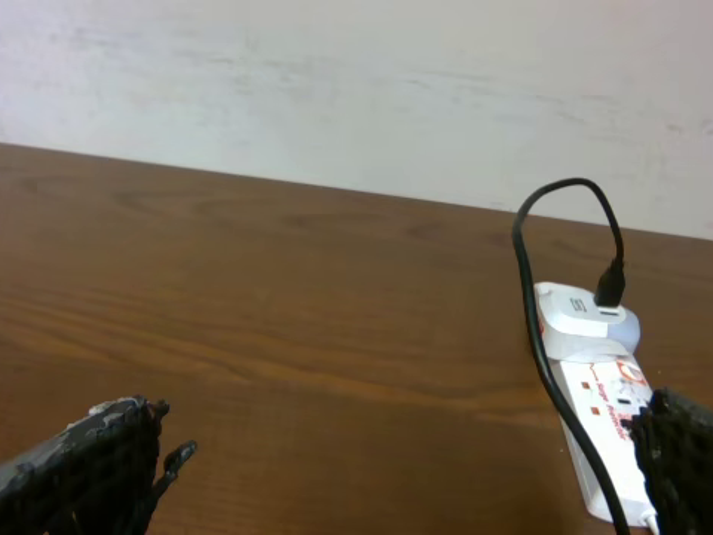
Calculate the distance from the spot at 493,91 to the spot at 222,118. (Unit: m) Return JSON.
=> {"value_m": 0.329}
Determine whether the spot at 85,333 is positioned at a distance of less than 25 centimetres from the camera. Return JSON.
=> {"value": false}
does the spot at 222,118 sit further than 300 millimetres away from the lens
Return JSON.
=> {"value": true}
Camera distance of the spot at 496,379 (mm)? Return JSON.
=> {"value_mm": 342}
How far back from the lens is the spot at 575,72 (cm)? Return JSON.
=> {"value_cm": 51.8}
